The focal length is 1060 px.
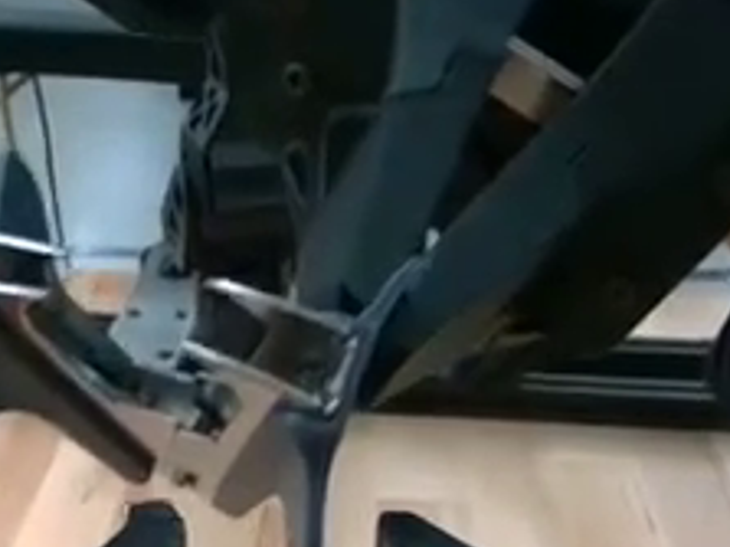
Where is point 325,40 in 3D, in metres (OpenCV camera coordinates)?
(-0.007, -0.036, 0.170)

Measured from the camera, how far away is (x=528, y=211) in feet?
0.46

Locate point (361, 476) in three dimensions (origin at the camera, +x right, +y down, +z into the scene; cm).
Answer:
(-0.3, 10.5, 55.0)

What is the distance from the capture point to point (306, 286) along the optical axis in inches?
4.98

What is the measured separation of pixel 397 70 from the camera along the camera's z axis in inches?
5.63

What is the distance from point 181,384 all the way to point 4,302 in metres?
0.02

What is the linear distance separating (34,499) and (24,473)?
23mm

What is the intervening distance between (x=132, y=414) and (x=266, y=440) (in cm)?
1.5

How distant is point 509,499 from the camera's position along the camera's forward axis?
53.8cm

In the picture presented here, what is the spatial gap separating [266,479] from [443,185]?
1.71 inches

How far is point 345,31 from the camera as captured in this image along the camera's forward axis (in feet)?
0.55

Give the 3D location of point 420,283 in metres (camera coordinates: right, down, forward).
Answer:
(0.006, 0.001, 0.129)

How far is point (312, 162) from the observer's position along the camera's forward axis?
176 millimetres

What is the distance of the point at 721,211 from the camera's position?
16.1 centimetres

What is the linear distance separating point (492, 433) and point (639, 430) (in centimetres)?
7.9

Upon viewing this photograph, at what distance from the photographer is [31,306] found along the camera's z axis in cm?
11.4

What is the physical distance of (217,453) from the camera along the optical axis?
0.12 m
